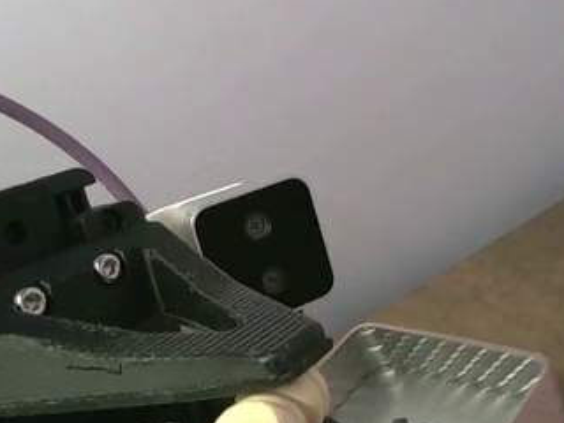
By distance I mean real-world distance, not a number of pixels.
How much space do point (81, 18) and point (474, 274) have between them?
0.422m

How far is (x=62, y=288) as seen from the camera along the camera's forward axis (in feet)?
0.504

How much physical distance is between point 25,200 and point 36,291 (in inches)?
1.36

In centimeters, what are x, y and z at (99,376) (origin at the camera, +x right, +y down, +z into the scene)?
(-3.3, 3.0, 12.5)

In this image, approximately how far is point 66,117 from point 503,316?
41.1 centimetres

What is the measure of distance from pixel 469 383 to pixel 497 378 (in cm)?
3.1

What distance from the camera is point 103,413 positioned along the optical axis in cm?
17.0

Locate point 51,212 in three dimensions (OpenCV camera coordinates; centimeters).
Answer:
(-6.0, 0.0, 17.8)

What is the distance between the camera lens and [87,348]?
126mm

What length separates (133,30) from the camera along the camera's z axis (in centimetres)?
59.8

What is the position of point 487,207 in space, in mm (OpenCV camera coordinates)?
(227, -5, 764)

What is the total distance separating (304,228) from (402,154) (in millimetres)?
509

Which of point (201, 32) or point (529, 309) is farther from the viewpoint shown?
point (201, 32)

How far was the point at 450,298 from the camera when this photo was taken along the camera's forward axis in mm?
633

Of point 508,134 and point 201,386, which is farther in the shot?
point 508,134

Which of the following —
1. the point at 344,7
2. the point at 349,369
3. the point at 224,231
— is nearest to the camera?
the point at 224,231

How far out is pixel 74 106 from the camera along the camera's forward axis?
597mm

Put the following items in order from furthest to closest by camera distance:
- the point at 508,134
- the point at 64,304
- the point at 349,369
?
1. the point at 508,134
2. the point at 349,369
3. the point at 64,304

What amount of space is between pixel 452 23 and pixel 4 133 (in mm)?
441

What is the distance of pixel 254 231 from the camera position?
0.216 m

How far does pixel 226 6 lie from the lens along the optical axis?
619mm

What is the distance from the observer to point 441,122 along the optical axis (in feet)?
2.363
